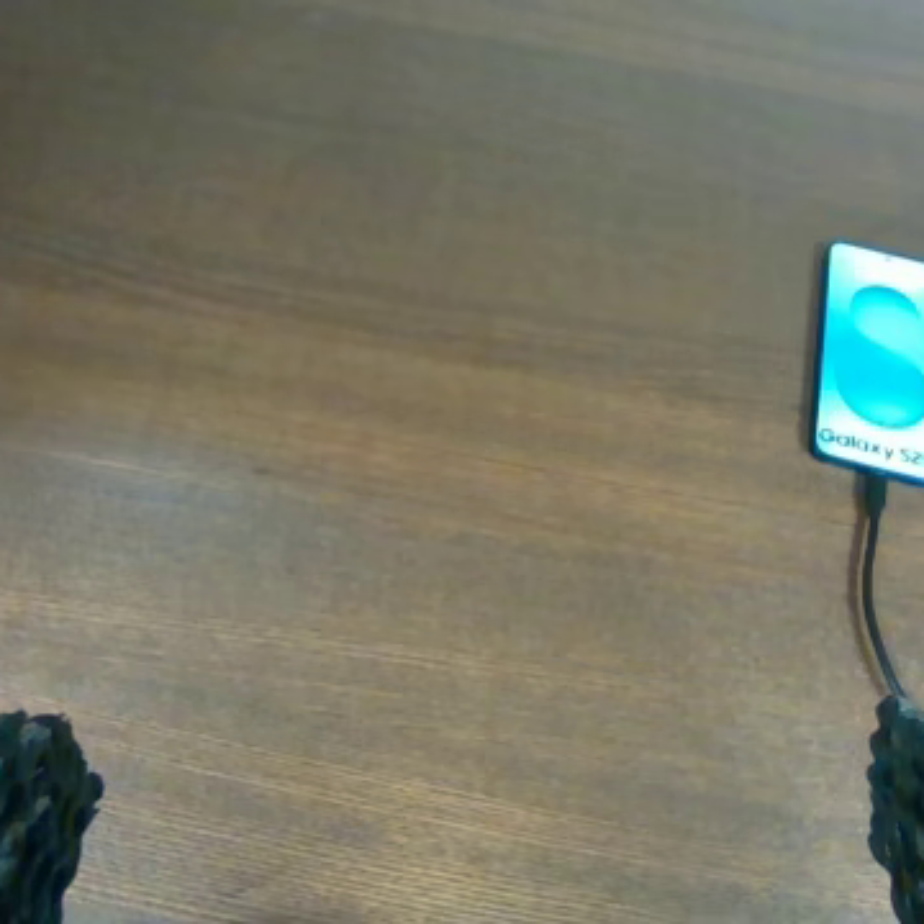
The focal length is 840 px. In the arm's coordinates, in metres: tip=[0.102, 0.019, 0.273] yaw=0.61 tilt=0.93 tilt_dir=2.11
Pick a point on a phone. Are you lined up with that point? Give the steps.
Phone: pixel (881, 432)
Going straight down, the gripper lands at: (412, 853)
Error right in the picture ≈ 0.247 m
Error up in the picture ≈ 0.213 m
Picture right, in the arm's axes = (cos(yaw), sin(yaw)) = (cos(0.61), sin(0.61)) = (0.820, 0.573)
Picture up, in the arm's axes = (-sin(yaw), cos(yaw)) = (-0.573, 0.820)
Move = error right * picture right + error up * picture up = 0.247 * (0.820, 0.573) + 0.213 * (-0.573, 0.820) = (0.080, 0.316) m
Goal = tip + move = (0.102, 0.019) + (0.080, 0.316) = (0.182, 0.335) m
Length of the move = sqrt(0.080^2 + 0.316^2) = 0.326 m
Lined up (within 0.02 m)? 0.326 >= 0.02, so no
